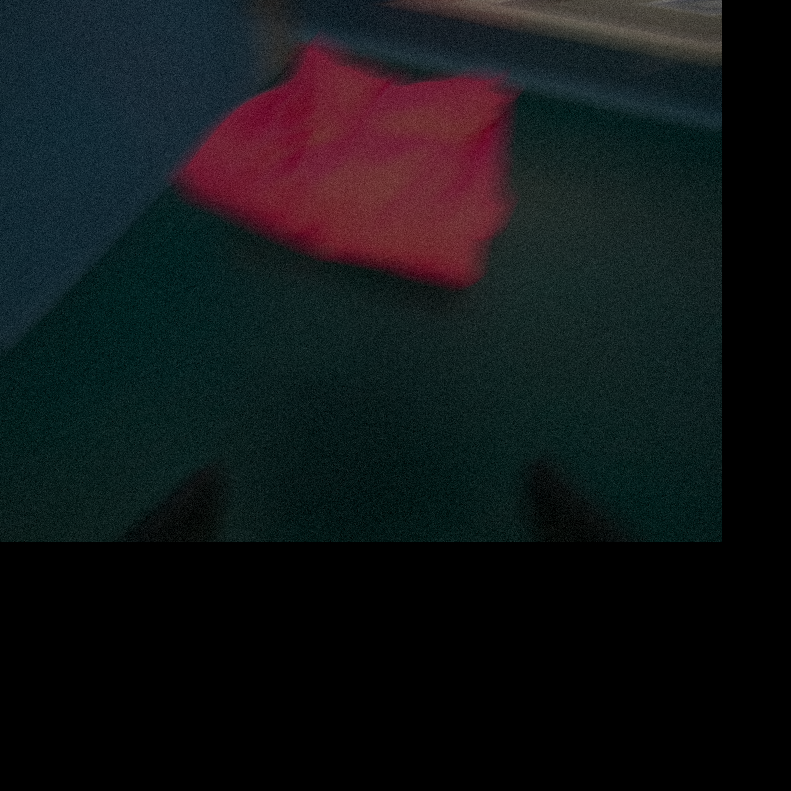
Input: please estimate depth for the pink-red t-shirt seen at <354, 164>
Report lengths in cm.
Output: 20.5cm, roughly.
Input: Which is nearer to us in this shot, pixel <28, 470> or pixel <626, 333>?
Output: Pixel <28, 470>, it seems.
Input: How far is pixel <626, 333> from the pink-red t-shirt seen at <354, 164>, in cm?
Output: About 20.4cm, straight-line.
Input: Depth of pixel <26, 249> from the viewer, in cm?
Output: Approximately 21.5cm.
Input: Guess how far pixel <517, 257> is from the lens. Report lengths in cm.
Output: Roughly 21.9cm from the viewpoint.
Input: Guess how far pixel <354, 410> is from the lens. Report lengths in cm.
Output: Its depth is about 16.4cm.
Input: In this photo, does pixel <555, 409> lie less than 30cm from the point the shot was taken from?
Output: Yep
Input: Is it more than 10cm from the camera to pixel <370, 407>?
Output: Yep
